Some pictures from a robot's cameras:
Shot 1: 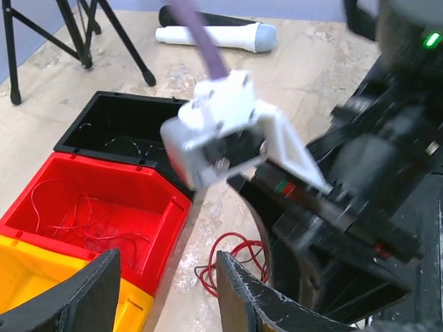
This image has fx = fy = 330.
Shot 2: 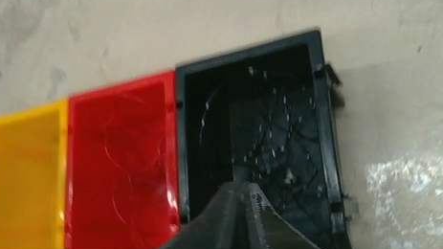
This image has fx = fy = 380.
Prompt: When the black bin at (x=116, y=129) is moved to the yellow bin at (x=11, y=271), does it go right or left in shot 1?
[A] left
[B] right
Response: A

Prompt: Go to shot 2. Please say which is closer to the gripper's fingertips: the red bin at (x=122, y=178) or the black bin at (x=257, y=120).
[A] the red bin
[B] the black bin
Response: B

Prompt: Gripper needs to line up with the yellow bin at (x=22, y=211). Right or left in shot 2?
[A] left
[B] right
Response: A

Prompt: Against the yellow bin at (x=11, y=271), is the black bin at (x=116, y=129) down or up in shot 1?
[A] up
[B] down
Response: A

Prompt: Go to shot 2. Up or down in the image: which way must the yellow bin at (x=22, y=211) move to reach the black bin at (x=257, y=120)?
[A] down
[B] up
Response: B

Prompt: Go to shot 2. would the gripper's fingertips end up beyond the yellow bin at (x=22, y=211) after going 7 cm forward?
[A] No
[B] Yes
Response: A

